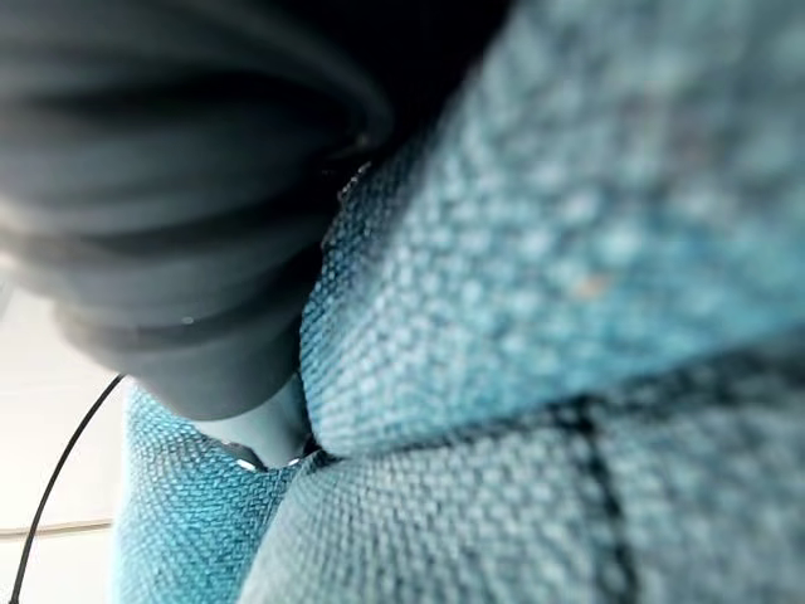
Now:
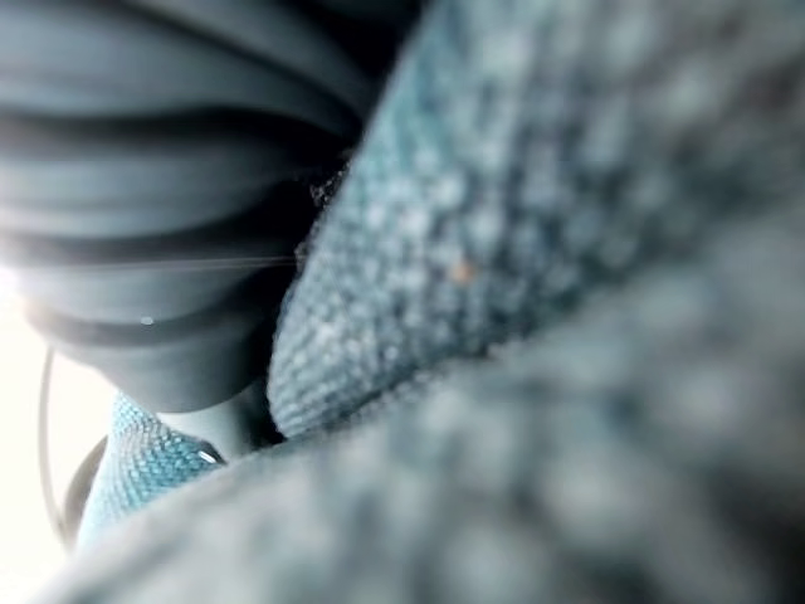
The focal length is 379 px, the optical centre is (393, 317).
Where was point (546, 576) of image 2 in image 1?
out of view
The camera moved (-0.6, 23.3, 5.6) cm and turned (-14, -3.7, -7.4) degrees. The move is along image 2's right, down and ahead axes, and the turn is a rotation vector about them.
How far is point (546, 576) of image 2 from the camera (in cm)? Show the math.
Match in image 1: out of view, so can't triangulate
Depth by eye ≈ 2.1 cm
